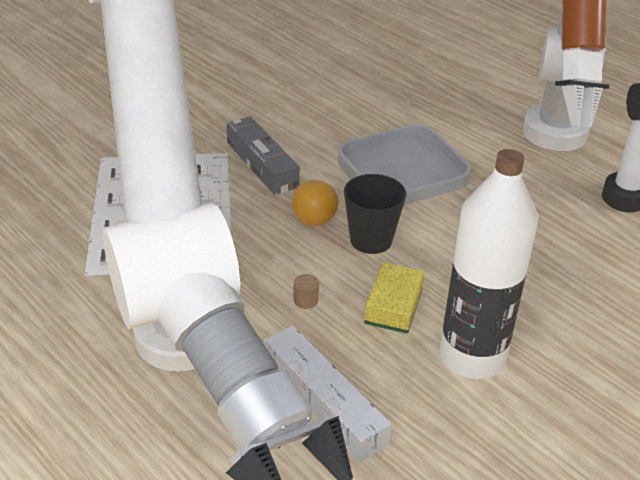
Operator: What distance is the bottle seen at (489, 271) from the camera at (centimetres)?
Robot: 104.5 cm
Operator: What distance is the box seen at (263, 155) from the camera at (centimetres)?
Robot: 146.2 cm
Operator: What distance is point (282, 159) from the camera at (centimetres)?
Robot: 145.5 cm
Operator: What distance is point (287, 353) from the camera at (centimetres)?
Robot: 112.9 cm
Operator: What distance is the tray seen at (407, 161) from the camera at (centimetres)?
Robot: 152.9 cm
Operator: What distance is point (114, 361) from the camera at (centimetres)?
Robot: 116.5 cm
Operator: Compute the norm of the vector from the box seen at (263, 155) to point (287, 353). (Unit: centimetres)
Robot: 43.6 cm
